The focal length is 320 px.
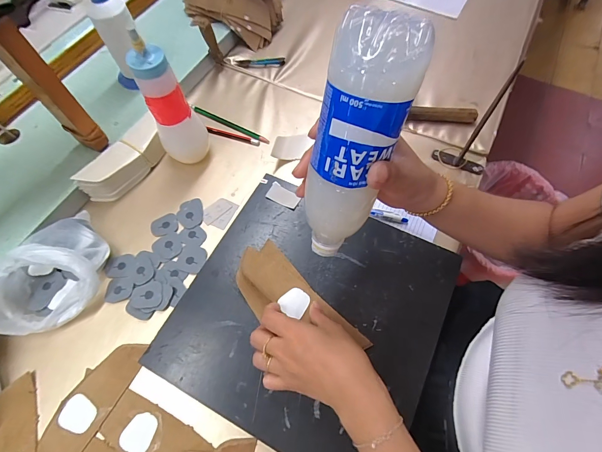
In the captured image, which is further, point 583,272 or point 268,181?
point 268,181

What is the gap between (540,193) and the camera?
3.045 feet

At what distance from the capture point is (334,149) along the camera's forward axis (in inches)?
8.91

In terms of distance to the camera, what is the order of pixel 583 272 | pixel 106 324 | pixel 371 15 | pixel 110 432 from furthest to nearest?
1. pixel 106 324
2. pixel 110 432
3. pixel 583 272
4. pixel 371 15

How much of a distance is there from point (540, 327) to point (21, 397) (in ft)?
1.756

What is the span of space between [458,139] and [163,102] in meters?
0.458

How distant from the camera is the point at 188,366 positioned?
0.367m

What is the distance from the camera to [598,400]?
18.2 centimetres

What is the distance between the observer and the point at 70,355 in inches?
15.53

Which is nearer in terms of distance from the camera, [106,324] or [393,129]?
[393,129]

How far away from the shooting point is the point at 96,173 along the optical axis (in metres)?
0.462

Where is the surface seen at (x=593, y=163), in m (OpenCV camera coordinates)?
(1.303, -0.280, 1.422)

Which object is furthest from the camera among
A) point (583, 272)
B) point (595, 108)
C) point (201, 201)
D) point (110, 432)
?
point (595, 108)

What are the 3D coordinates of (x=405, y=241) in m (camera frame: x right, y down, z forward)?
(0.144, 0.021, 0.437)

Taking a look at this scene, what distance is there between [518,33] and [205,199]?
76.1cm

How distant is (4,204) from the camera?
0.466m

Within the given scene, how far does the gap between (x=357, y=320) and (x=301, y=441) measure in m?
0.141

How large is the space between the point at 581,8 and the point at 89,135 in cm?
257.3

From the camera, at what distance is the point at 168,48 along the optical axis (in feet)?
1.993

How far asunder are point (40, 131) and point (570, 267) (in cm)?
70.0

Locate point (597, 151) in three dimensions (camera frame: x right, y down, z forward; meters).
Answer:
(1.340, -0.334, 1.440)

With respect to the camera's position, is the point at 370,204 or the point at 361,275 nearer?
the point at 370,204

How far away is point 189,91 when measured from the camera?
1.985 feet
